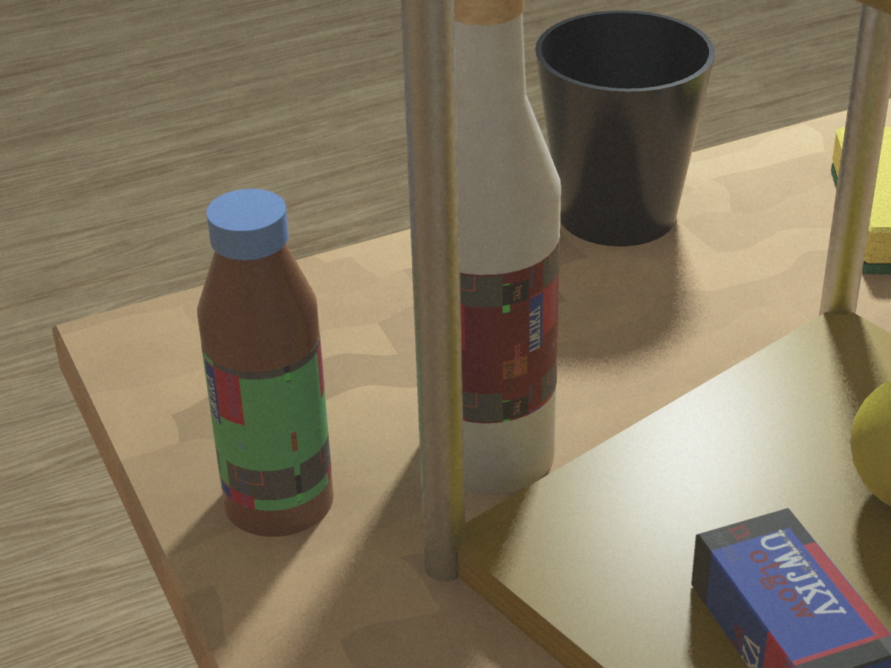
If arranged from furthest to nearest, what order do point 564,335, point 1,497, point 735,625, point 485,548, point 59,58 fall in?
point 59,58 → point 1,497 → point 564,335 → point 485,548 → point 735,625

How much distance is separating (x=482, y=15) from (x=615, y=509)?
21.2 centimetres

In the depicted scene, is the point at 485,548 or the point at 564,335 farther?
the point at 564,335

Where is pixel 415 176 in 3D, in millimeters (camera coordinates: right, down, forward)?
(-10, -53, 551)

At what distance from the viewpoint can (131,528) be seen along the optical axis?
1.591 m

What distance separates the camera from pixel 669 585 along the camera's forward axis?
0.633 meters

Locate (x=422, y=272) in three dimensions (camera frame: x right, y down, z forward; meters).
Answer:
(-0.008, -0.022, 0.573)

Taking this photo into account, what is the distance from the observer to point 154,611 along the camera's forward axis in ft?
4.920

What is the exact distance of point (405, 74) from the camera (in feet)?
1.743

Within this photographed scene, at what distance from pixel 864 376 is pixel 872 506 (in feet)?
0.287

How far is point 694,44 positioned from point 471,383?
270 millimetres

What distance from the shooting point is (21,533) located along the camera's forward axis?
1588mm

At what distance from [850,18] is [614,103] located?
1785 mm

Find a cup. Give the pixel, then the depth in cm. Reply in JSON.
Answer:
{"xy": [622, 130], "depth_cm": 80.4}

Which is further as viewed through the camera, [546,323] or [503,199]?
[546,323]

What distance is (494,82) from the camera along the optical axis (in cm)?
60.2

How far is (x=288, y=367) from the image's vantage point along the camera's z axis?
0.636 m

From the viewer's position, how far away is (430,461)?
0.625 metres
